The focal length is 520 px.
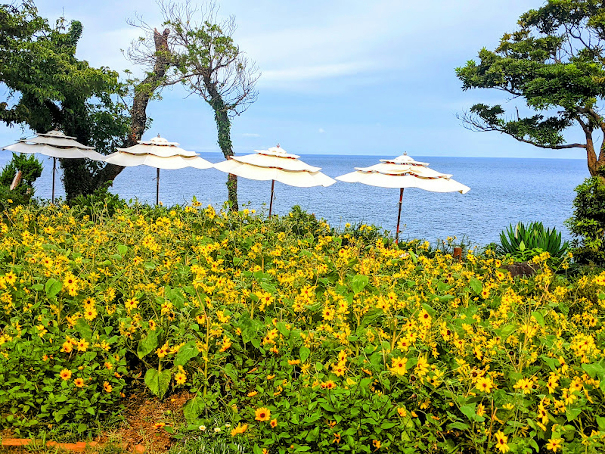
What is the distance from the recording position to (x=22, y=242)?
4918mm

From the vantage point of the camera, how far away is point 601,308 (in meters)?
5.10

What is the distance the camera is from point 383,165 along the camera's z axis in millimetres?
10695

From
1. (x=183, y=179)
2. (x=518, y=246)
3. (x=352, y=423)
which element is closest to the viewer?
(x=352, y=423)

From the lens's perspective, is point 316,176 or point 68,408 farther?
point 316,176

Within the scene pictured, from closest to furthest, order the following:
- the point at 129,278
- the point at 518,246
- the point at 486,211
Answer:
the point at 129,278 → the point at 518,246 → the point at 486,211

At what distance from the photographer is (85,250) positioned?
4625 millimetres

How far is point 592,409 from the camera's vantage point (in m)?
2.74

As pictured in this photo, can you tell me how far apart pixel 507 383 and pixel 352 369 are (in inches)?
34.9

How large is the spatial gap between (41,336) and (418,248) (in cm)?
490

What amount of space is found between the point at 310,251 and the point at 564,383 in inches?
123

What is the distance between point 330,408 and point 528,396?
112 cm

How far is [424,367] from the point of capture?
2674 millimetres

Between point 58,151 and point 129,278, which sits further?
point 58,151

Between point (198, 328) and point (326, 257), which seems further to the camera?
point (326, 257)

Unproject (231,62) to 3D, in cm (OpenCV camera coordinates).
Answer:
(-248, -573, 1830)

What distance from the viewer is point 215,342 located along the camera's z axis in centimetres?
336

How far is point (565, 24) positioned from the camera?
1473 cm

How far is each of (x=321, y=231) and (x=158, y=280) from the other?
4088 mm

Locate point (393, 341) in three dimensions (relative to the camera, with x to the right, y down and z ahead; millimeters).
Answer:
(547, 689, 3150)

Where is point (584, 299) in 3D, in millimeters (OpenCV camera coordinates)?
(2491, 638, 4637)

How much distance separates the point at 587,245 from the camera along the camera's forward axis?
11164mm

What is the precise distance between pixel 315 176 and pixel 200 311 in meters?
7.39
